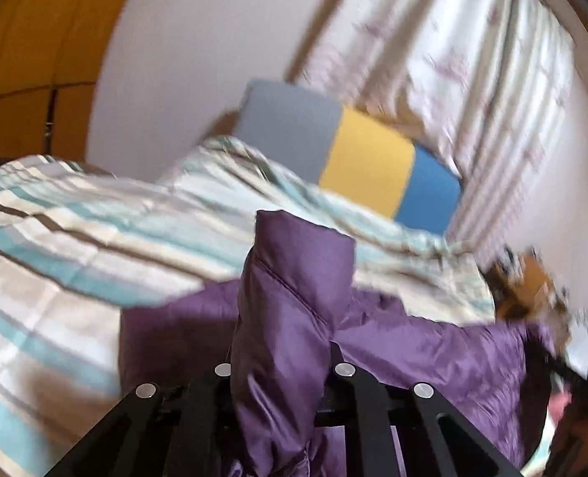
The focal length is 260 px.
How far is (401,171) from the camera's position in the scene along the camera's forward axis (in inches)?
41.07

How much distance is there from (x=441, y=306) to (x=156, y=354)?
583 millimetres

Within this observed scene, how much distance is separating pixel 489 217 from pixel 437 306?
117.9 cm

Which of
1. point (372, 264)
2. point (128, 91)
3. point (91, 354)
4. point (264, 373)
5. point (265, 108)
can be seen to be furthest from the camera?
point (128, 91)

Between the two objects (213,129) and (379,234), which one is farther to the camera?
(213,129)

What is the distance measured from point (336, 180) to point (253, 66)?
70.3 centimetres

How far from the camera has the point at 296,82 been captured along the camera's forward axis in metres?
1.018

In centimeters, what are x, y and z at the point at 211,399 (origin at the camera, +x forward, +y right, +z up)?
(6.1, -2.3, -4.6)

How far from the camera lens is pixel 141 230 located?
12.87 inches

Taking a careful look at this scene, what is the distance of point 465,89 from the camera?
3.210 ft

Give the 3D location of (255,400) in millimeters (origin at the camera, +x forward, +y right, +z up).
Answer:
(62, -11, -45)

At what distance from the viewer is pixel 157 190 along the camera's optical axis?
440mm

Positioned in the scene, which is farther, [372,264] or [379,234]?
[379,234]

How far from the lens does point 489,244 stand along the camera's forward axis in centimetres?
133.4

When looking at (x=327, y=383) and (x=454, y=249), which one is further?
(x=454, y=249)

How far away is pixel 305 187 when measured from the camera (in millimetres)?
930

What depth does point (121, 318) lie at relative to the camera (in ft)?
0.652

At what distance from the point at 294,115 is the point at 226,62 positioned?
1.699ft

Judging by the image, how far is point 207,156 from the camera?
733 mm

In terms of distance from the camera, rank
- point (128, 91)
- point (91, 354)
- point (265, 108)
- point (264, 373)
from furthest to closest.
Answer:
point (128, 91), point (265, 108), point (91, 354), point (264, 373)

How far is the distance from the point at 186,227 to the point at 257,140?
648mm

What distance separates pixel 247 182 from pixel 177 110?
0.803m

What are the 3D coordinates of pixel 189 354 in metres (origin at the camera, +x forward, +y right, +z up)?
(0.181, -0.084, -0.093)
